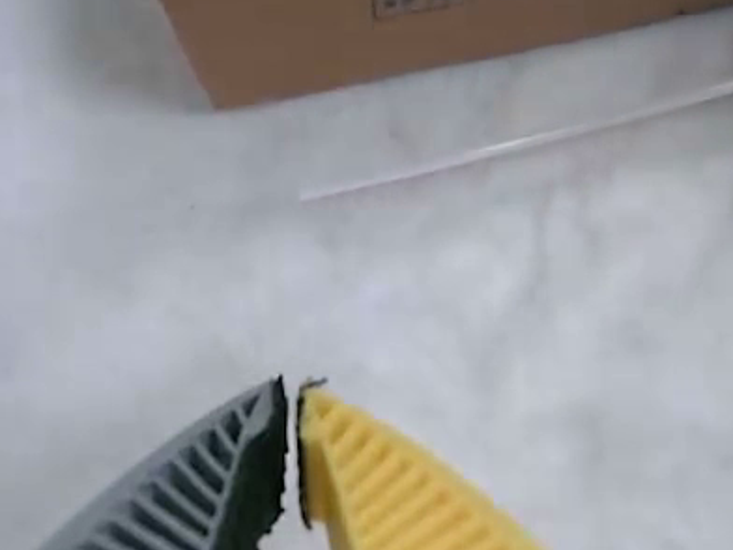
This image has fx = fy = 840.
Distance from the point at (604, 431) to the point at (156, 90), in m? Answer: 0.161
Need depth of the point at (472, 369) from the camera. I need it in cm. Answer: 22.4
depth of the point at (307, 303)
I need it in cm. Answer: 23.2
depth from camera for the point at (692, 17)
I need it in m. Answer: 0.246
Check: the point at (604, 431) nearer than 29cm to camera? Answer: yes
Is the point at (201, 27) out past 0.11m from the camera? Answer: yes
